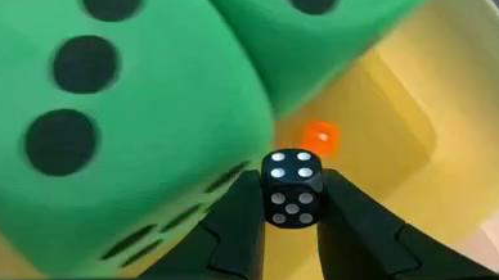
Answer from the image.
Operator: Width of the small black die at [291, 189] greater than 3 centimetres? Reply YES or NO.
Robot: NO
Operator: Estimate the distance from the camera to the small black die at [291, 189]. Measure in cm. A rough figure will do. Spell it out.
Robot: ten centimetres
